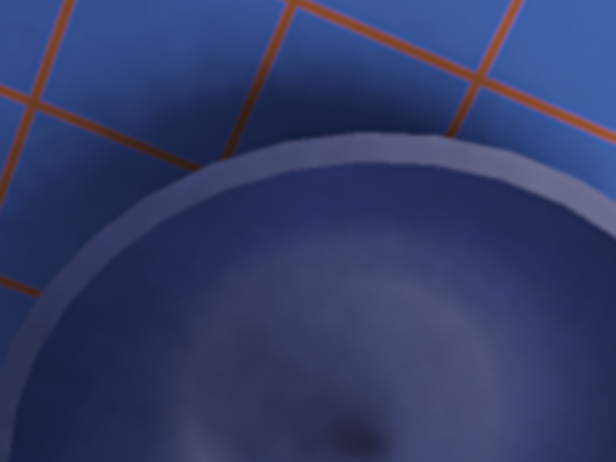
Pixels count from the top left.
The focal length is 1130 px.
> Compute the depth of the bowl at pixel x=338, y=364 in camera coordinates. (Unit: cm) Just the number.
15.0
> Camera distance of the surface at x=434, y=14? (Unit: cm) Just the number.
13.6
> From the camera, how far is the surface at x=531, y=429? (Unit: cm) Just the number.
15.3
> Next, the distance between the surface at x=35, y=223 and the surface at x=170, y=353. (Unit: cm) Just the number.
2.4
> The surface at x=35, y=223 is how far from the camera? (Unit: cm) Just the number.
14.7
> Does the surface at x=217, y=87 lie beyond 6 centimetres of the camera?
yes
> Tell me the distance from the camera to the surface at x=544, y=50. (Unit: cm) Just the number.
13.8
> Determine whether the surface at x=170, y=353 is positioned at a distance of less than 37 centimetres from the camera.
yes
